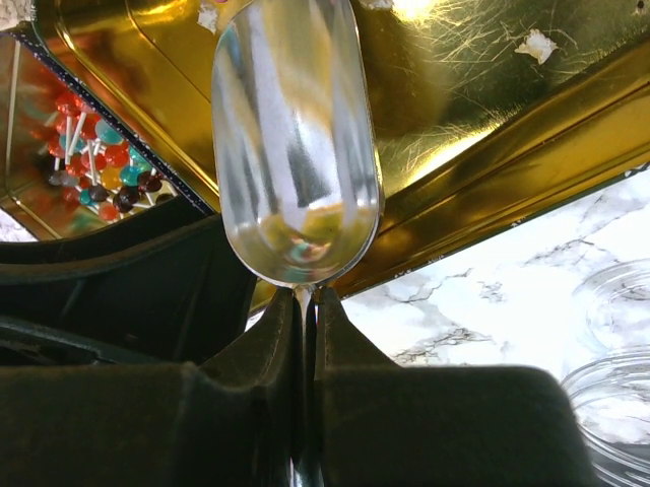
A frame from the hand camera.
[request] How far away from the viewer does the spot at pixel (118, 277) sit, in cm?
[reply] 14.2
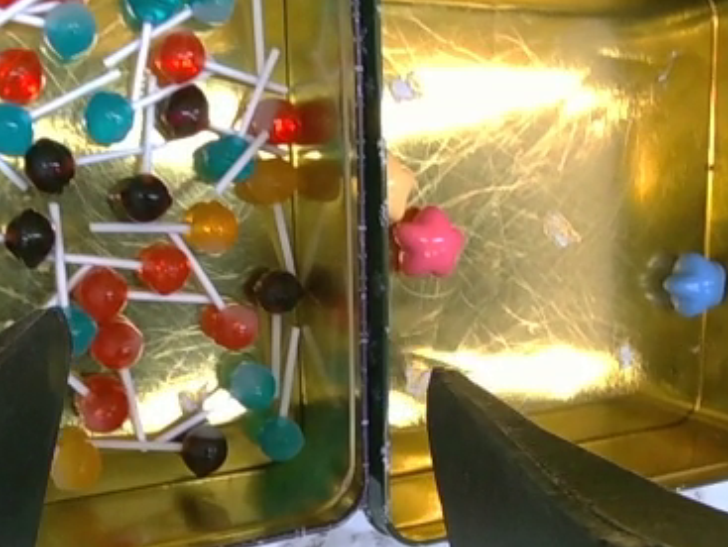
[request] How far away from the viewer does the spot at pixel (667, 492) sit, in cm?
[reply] 9.1
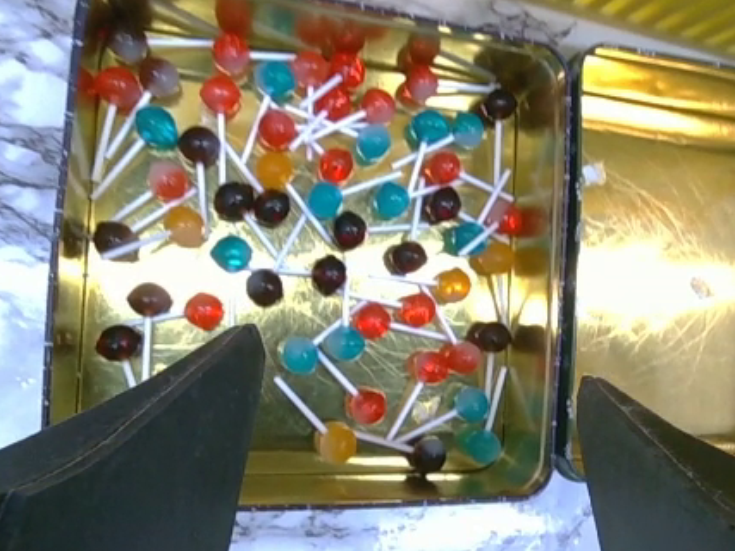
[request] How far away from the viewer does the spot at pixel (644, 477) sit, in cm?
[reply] 9.6
